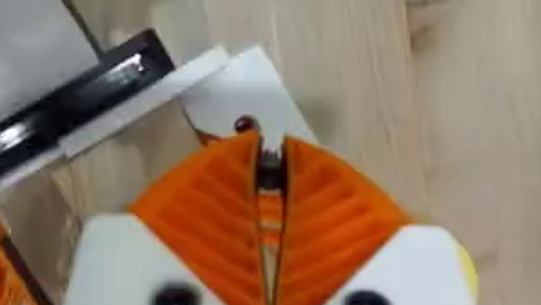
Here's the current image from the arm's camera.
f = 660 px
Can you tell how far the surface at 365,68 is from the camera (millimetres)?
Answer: about 460 millimetres
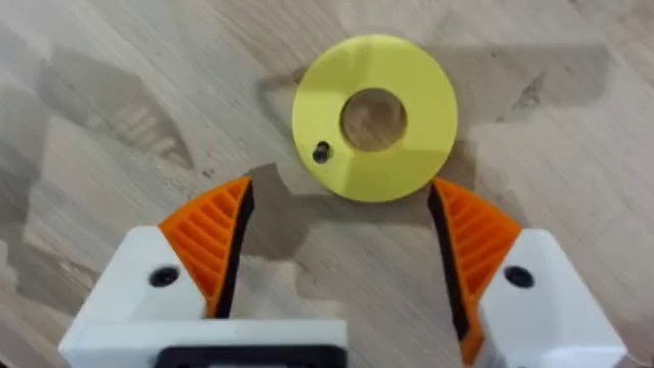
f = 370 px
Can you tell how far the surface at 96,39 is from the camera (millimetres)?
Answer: about 224 millimetres
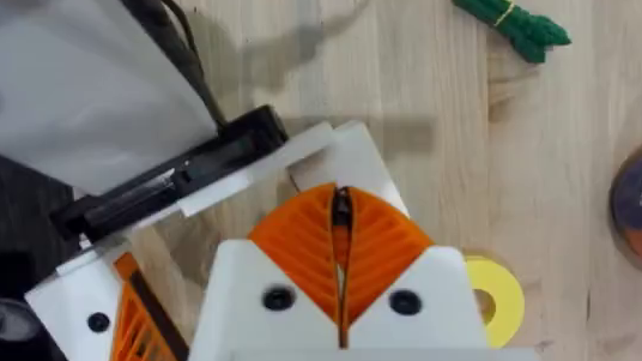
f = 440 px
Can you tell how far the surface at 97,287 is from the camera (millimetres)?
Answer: about 202 millimetres
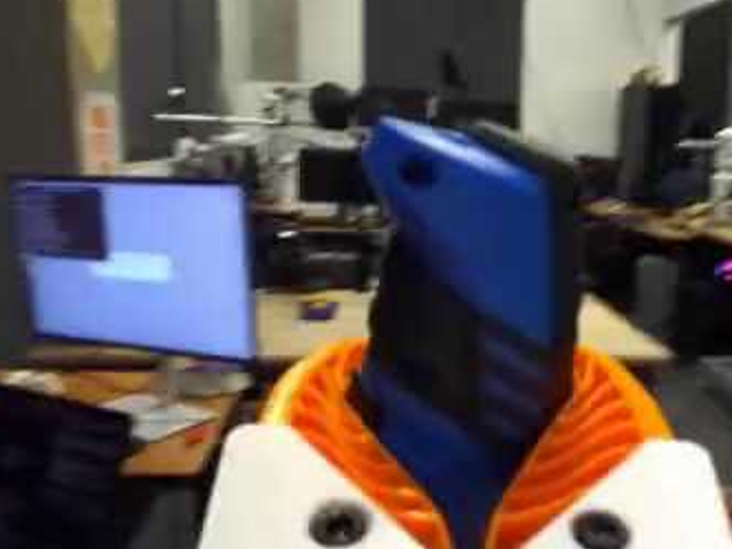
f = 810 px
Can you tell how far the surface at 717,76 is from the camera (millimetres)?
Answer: about 6796 millimetres
